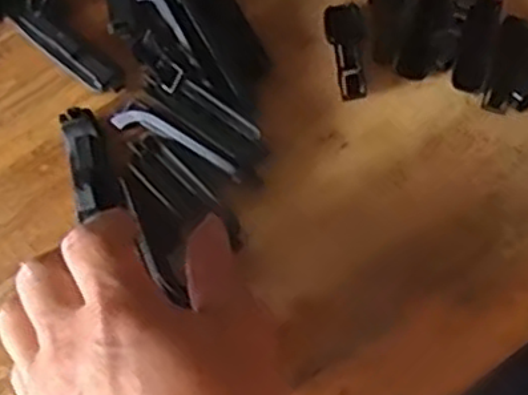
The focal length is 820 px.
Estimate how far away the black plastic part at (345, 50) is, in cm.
40.8
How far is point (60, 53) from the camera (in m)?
0.397
